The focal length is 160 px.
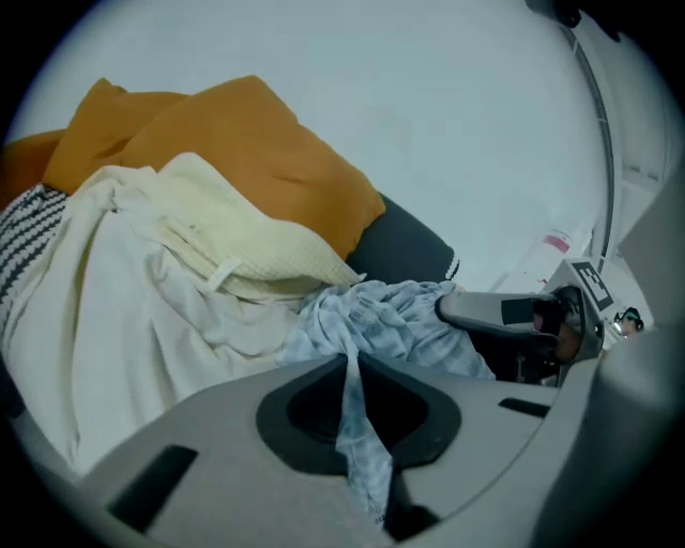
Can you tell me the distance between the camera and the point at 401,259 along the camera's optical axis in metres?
0.51

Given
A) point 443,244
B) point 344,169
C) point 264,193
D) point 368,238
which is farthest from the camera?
point 443,244

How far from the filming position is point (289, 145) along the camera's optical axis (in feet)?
0.76

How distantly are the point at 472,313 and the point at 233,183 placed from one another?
30.5cm

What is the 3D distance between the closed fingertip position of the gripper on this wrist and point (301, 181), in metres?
0.25

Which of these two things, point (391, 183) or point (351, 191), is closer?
point (351, 191)

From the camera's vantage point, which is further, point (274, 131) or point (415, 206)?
point (415, 206)

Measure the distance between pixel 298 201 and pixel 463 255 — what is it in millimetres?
736

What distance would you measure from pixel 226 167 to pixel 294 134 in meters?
0.15

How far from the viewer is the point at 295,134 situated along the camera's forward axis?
9.55 inches

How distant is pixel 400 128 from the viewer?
0.39 metres

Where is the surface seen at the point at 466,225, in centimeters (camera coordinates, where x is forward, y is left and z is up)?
(56.9, -48.8, 19.9)

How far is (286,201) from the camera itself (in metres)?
0.22

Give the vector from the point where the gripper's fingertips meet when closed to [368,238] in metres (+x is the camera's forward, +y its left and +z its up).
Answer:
(0.345, -0.051, 0.155)

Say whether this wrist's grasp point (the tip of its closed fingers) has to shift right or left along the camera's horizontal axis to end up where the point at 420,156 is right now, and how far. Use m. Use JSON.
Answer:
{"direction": "right", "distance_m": 0.225}

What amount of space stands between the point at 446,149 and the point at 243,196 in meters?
0.62

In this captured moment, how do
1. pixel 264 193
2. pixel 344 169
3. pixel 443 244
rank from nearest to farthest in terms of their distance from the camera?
pixel 264 193
pixel 344 169
pixel 443 244

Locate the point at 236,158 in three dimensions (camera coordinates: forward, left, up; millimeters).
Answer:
(184, 168, 172)

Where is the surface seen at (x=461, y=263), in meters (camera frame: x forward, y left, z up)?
(0.674, -0.538, 0.045)

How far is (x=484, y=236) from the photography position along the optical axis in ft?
1.98

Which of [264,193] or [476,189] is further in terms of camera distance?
[476,189]

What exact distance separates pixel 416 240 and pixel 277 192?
0.45 metres

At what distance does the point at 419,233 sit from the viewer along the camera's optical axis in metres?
0.51

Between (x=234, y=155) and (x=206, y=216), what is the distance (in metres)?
0.12

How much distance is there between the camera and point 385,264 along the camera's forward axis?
489mm

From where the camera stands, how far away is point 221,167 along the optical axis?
6.83 inches
